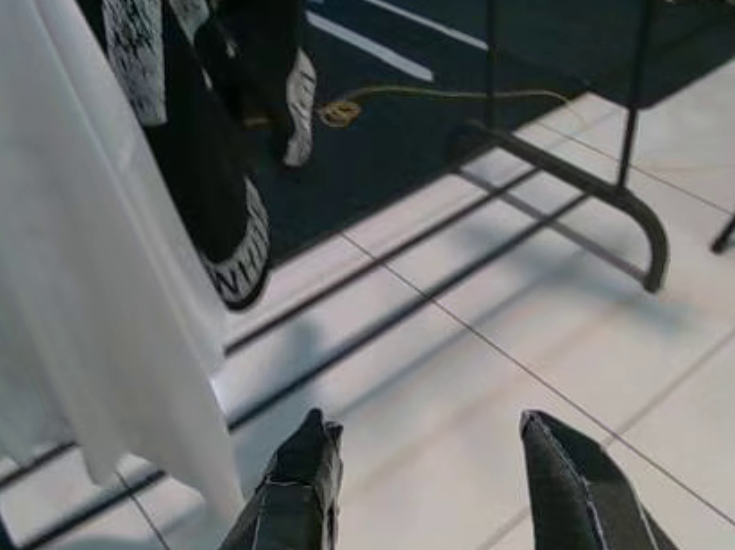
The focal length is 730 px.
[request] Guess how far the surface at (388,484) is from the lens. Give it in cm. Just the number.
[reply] 87.0
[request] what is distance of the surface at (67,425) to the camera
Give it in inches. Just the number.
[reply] 23.7
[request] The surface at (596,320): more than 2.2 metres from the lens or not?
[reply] No
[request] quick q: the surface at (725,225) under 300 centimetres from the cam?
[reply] Yes
